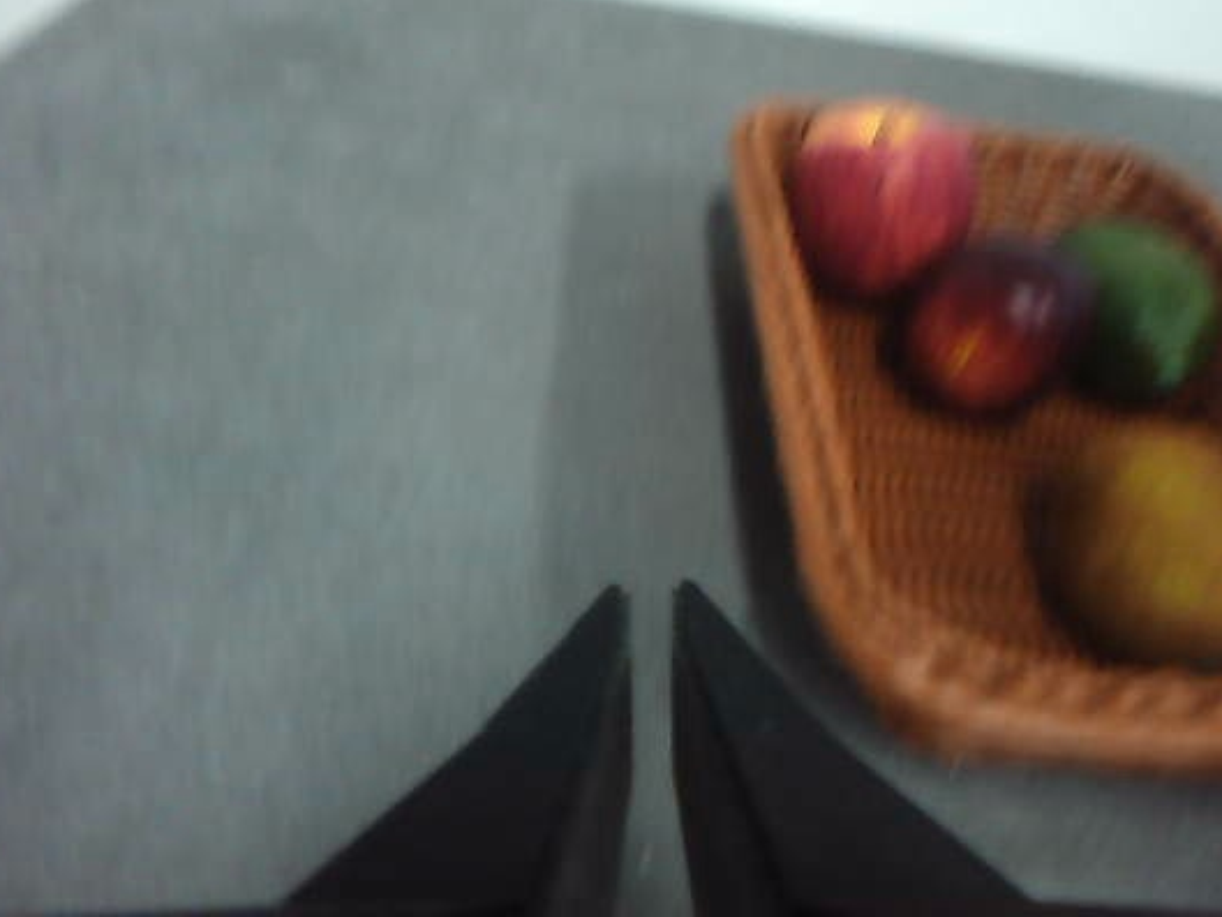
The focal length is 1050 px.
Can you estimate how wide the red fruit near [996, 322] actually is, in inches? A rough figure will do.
Approx. 2 in
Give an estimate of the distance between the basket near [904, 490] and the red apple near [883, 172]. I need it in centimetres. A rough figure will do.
Approx. 11 cm
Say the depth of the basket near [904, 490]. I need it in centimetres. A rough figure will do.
Approx. 33 cm
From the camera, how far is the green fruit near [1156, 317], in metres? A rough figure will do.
Approx. 0.35 m
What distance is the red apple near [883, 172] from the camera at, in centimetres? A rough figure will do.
Approx. 37 cm
